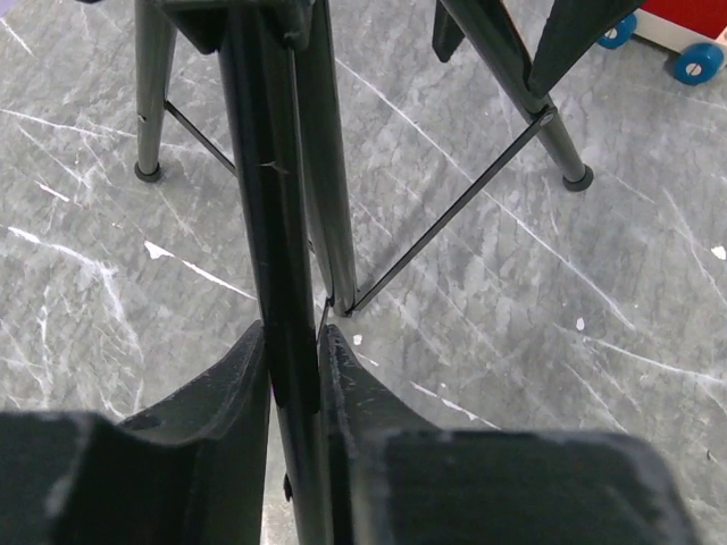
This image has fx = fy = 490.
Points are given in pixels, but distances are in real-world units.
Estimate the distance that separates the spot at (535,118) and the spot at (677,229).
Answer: Just about 177mm.
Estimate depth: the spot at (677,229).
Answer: It's 348mm away.
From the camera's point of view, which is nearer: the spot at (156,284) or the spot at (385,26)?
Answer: The spot at (156,284) is the nearer one.
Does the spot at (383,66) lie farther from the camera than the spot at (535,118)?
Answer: yes
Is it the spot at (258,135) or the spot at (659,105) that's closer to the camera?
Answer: Looks like the spot at (258,135).
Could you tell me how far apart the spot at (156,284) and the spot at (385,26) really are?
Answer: Straight line: 286mm.
